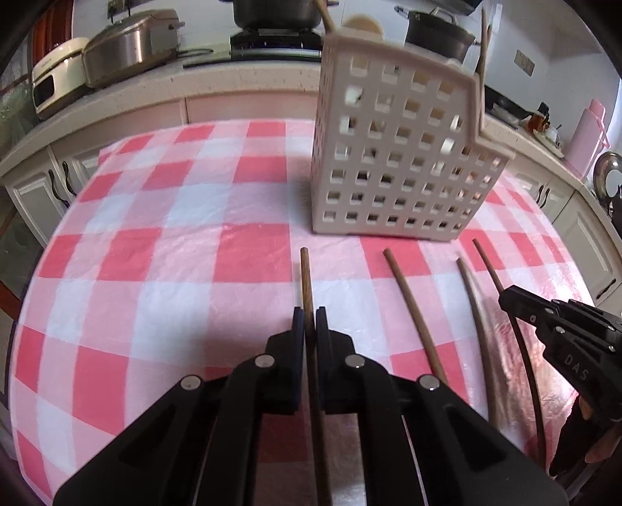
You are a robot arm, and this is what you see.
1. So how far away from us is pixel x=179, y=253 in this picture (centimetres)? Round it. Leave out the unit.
17
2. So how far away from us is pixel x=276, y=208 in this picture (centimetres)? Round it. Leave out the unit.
21
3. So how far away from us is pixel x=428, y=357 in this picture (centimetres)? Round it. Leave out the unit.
14
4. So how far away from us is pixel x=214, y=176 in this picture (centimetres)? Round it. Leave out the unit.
23
